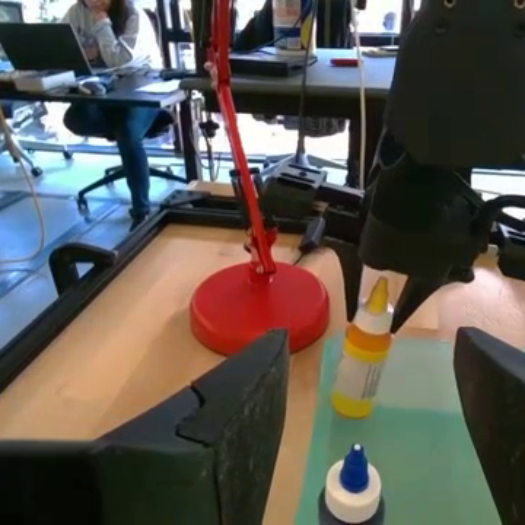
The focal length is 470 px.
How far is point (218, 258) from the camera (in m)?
0.61
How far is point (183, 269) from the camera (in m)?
0.59
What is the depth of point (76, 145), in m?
3.51
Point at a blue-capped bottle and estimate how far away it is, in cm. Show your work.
Pixel: (349, 498)
Edges: (325, 484), (379, 484)
Apparent span = 379 − 325 = 54 px
Actual span ≈ 2.7 cm
Depth = focal length × actual span / apparent span = 470 × 2.7 / 54 = 23.5 cm
